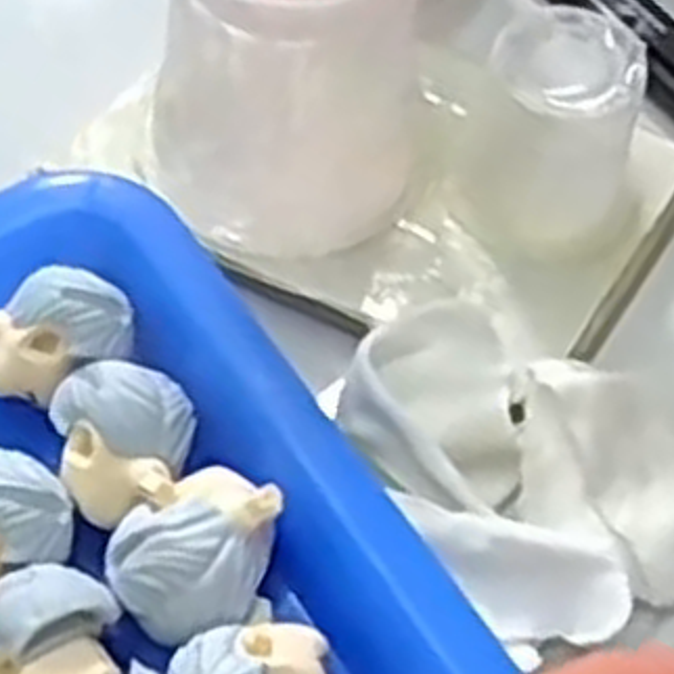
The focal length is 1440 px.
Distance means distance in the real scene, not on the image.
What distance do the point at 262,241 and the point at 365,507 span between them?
6.4cm

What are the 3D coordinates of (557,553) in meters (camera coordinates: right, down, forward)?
(0.035, 0.034, 0.238)

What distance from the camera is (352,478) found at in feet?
0.78

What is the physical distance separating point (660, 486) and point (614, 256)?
0.05m

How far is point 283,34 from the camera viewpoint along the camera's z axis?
0.773ft

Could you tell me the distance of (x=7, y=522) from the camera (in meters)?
0.23

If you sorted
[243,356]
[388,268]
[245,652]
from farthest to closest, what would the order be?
[388,268], [243,356], [245,652]

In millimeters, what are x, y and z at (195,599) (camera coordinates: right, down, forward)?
(-22, 41, 229)

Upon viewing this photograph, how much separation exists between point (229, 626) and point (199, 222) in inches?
3.25

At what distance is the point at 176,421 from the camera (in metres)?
0.24

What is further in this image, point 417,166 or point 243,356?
point 417,166

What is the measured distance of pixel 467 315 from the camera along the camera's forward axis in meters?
0.26

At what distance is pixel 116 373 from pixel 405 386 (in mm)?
52

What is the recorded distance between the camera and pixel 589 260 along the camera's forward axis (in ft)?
0.92

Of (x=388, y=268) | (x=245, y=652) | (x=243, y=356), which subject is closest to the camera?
(x=245, y=652)

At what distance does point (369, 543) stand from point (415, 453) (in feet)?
0.09

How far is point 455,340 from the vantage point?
0.859 ft

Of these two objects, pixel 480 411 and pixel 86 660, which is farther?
pixel 480 411

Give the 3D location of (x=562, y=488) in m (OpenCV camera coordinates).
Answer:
(0.038, 0.026, 0.253)

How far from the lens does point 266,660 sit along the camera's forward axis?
0.22 meters

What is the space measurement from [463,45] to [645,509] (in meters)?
0.11

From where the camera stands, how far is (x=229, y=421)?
0.810 ft

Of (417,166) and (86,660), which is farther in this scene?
(417,166)
